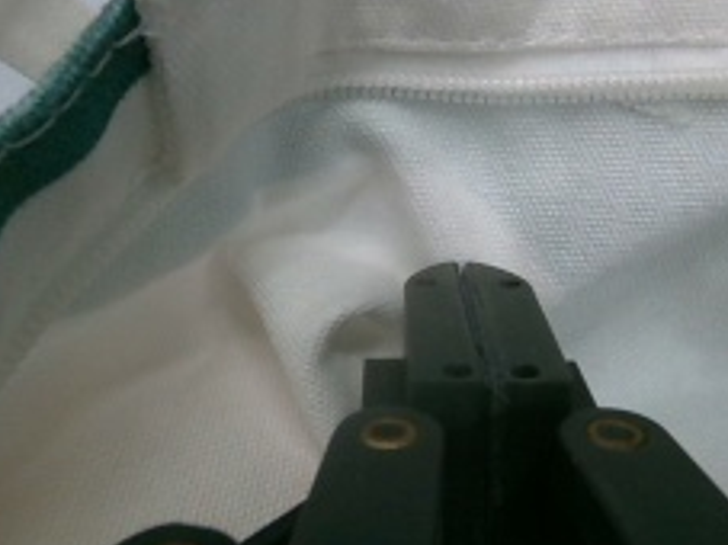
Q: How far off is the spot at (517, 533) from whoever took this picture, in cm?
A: 8.1 cm
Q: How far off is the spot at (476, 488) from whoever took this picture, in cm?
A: 8.2 cm
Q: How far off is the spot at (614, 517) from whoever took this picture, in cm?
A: 6.1 cm
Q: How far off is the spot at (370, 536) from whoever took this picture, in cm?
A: 5.9 cm
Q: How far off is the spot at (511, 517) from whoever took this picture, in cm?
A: 8.1 cm
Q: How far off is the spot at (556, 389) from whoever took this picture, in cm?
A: 7.9 cm
